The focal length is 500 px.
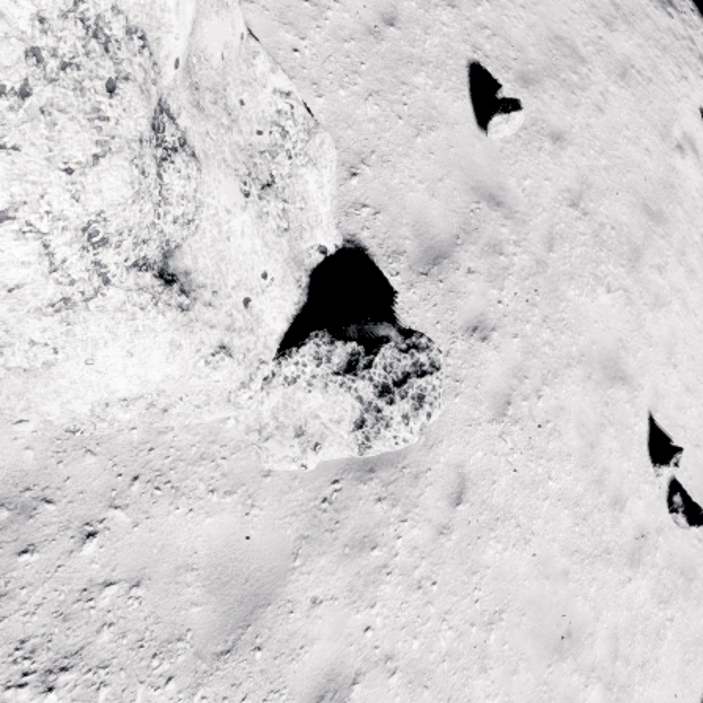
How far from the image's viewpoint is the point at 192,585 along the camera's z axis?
4.10m

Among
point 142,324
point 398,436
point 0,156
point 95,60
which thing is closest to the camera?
point 0,156

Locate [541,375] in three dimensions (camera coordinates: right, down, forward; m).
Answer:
(2.78, 0.32, 7.46)

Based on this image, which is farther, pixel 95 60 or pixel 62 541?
pixel 62 541

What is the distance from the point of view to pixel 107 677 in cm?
366

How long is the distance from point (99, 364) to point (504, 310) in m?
5.45

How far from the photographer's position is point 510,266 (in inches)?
288

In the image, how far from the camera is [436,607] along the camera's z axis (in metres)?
5.65

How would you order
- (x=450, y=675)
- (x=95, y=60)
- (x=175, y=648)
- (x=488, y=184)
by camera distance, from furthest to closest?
1. (x=488, y=184)
2. (x=450, y=675)
3. (x=175, y=648)
4. (x=95, y=60)

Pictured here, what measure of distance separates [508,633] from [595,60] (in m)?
10.4

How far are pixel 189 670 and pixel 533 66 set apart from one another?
9.60 m

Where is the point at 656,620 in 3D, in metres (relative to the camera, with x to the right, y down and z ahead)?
(5.03, 4.41, 8.76)

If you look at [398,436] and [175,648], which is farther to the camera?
[398,436]

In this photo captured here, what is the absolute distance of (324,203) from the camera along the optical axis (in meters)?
4.96

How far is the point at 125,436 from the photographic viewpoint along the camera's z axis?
12.9ft

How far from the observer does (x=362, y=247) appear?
5.63m

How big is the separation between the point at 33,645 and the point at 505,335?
5984mm

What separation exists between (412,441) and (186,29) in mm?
3826

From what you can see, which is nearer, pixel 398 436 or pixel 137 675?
pixel 137 675

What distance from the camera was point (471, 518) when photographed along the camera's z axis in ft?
20.2

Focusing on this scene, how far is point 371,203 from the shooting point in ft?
19.0

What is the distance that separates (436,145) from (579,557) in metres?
6.14

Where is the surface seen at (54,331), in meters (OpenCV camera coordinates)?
(-1.75, -0.13, 2.92)
